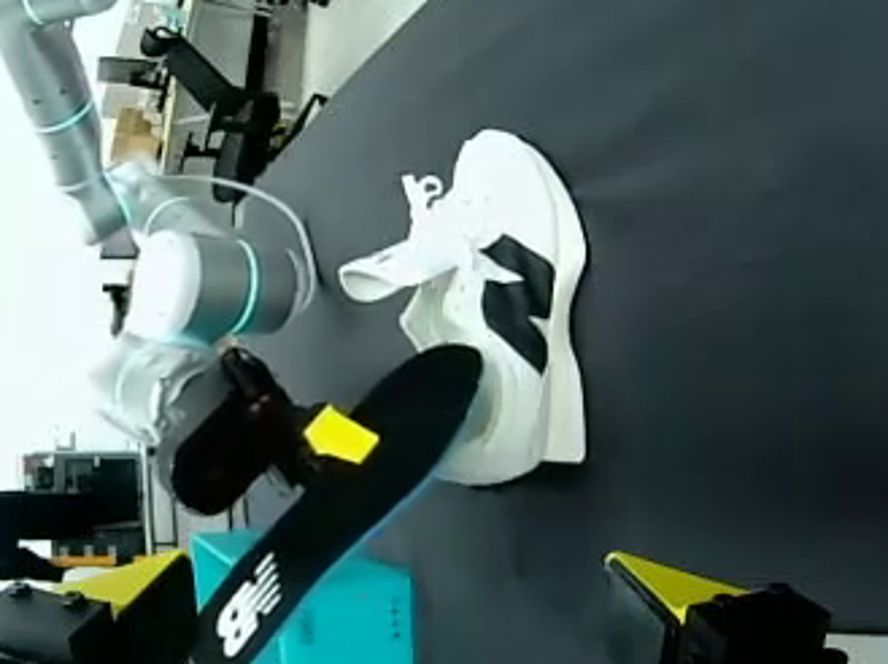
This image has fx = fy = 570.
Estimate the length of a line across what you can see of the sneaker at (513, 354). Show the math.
Real span ≈ 25.6 cm
Edge pixels: (425, 178), (567, 463)
Span in pixels = √((567 − 425)² + (463 − 178)²) = 318 px
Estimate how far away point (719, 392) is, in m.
0.322
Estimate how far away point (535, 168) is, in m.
0.428
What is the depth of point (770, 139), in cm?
29.0
